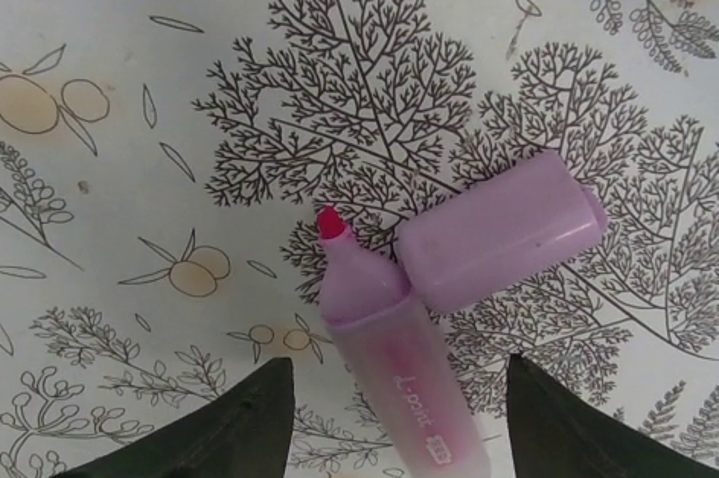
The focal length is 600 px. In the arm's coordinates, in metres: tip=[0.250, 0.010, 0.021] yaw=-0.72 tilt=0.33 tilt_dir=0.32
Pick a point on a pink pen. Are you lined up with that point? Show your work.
Pink pen: at (390, 344)
Spot straight below the gripper: (400, 368)
Offset right in the image ≈ -0.003 m
Offset up in the image ≈ 0.011 m
Image right, in the arm's axes = (cos(yaw), sin(yaw)) = (cos(-0.72), sin(-0.72)) = (0.752, -0.659)
Image up, in the arm's axes = (-sin(yaw), cos(yaw)) = (0.659, 0.752)
Move = offset right * image right + offset up * image up = -0.003 * (0.752, -0.659) + 0.011 * (0.659, 0.752) = (0.005, 0.010) m
Goal = tip + move = (0.250, 0.010) + (0.005, 0.010) = (0.255, 0.020) m
Length of the move = sqrt(0.005^2 + 0.010^2) = 0.011 m
Lined up (within 0.02 m)? 0.011 < 0.02, so yes
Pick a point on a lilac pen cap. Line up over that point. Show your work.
Lilac pen cap: at (529, 219)
Spot straight below the gripper: (400, 368)
Offset right in the image ≈ 0.025 m
Offset up in the image ≈ 0.043 m
Image right, in the arm's axes = (cos(yaw), sin(yaw)) = (cos(-0.72), sin(-0.72)) = (0.752, -0.659)
Image up, in the arm's axes = (-sin(yaw), cos(yaw)) = (0.659, 0.752)
Move = offset right * image right + offset up * image up = 0.025 * (0.752, -0.659) + 0.043 * (0.659, 0.752) = (0.047, 0.016) m
Goal = tip + move = (0.250, 0.010) + (0.047, 0.016) = (0.297, 0.026) m
Length of the move = sqrt(0.047^2 + 0.016^2) = 0.050 m
Lined up already (within 0.02 m)? 0.050 >= 0.02, so no
